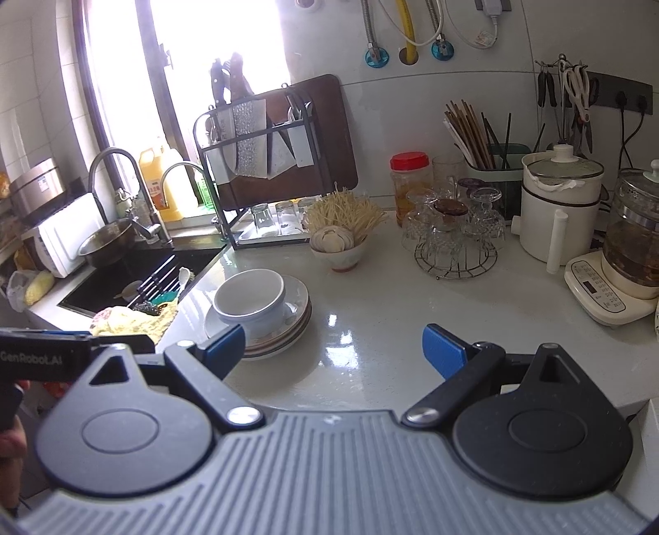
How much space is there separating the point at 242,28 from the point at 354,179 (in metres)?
0.57

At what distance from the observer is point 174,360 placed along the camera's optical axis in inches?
2.99

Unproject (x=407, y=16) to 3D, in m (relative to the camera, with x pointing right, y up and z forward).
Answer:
(0.156, 0.504, 0.493)

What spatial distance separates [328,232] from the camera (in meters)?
0.57

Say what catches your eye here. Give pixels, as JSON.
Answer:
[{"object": "microwave", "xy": [62, 239]}]

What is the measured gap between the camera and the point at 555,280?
447mm

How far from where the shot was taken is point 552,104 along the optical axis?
501 mm

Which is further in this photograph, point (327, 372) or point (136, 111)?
point (136, 111)

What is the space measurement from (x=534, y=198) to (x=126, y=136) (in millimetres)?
1516

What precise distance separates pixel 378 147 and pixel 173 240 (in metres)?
0.78

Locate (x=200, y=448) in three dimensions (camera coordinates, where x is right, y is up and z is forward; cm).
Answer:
(-2.4, -3.5, 4.3)

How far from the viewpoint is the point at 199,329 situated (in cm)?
54.4

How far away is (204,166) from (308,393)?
1.902 feet

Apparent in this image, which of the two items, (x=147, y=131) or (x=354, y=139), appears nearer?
(x=354, y=139)

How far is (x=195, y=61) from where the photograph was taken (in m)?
0.81

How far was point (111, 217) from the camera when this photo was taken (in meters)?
1.19

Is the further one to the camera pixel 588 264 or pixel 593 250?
pixel 593 250

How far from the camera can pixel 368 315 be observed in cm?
49.6
